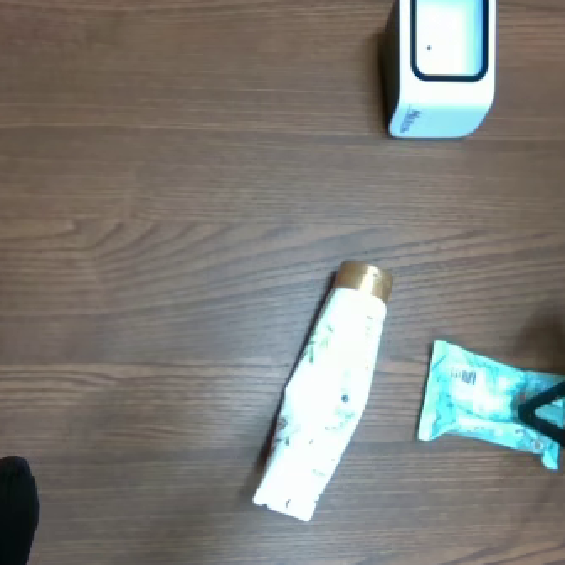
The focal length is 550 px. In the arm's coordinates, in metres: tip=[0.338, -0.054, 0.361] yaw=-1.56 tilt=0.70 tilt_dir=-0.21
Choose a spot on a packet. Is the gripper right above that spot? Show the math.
Packet: pixel (480, 392)
Going straight down, the gripper lands at: (232, 434)
Error right in the image ≈ 0.213 m
Error up in the image ≈ 0.037 m
Image right, in the arm's axes = (cos(yaw), sin(yaw)) = (cos(-1.56), sin(-1.56)) = (0.011, -1.000)
Image up, in the arm's axes = (-sin(yaw), cos(yaw)) = (1.000, 0.011)
Move = error right × image right + error up × image up = 0.213 × (0.011, -1.000) + 0.037 × (1.000, 0.011) = (0.039, -0.213) m
New position = tip + move = (0.338, -0.054) + (0.039, -0.213) = (0.377, -0.267) m
Distance to move = √(0.039² + (-0.213)²) = 0.217 m
Lined up (within 0.02 m)? 0.217 ≥ 0.02, so no
